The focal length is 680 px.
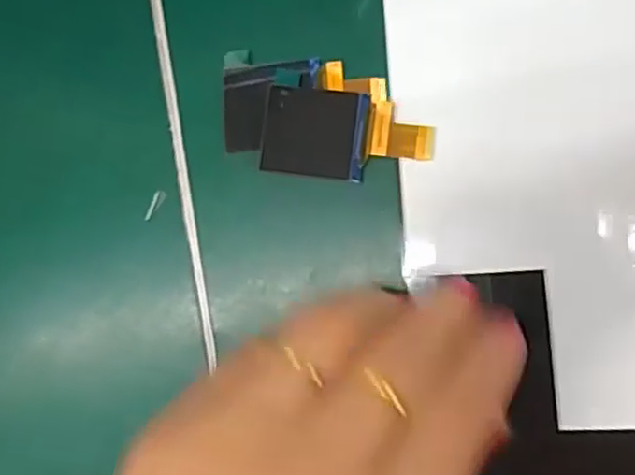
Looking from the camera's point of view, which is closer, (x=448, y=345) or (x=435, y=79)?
(x=448, y=345)

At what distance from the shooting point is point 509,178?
0.199 meters

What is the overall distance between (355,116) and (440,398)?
0.091 metres

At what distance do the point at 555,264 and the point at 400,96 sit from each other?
2.68 inches

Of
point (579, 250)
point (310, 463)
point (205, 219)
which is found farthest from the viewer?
point (205, 219)

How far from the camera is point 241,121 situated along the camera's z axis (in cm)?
21.4

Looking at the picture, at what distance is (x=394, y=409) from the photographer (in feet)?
0.485

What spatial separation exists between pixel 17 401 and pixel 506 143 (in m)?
0.237

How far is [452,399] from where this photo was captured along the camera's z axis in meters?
0.158

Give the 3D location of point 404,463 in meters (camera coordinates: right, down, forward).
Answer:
(0.018, 0.046, 0.142)

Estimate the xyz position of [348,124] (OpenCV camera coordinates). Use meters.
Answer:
(0.010, -0.035, 0.207)

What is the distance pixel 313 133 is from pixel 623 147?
0.092 metres

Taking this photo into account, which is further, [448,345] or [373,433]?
[448,345]

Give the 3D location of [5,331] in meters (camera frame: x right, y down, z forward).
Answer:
(-0.134, 0.040, 0.303)

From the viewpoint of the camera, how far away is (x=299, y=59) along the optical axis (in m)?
0.212

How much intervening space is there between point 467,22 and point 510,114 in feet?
0.106

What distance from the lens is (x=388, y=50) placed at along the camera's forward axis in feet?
0.680

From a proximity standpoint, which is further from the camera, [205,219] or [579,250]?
[205,219]

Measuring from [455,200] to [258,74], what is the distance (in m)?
0.073

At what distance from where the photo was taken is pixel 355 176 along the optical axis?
0.676 feet

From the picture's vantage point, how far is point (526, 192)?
19.8 centimetres

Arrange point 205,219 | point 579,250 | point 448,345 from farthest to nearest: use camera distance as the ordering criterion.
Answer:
point 205,219
point 579,250
point 448,345

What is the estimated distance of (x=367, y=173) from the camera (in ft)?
0.675
